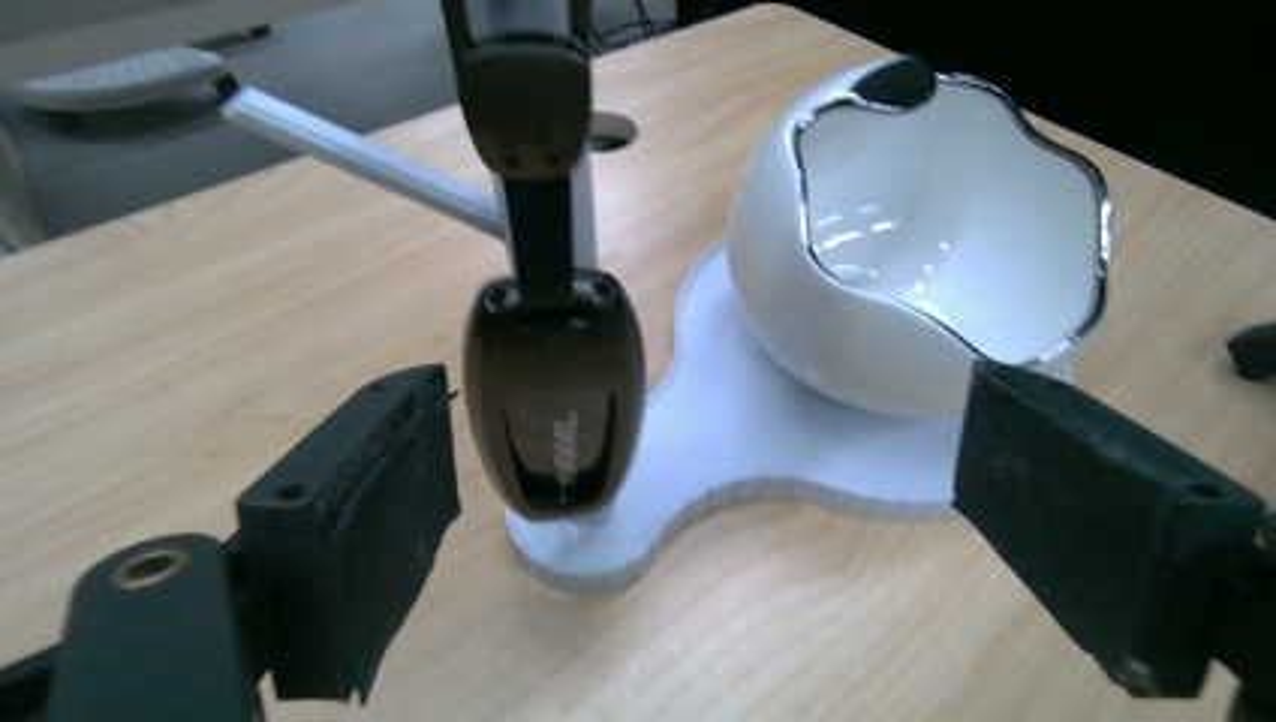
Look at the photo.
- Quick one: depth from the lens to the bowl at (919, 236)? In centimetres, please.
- 28.7 centimetres
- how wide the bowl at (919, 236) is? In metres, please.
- 0.119 metres
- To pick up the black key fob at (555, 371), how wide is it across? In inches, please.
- 1.6 inches
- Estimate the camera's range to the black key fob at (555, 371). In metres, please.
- 0.144 metres
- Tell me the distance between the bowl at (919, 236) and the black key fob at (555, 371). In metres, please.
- 0.209 metres
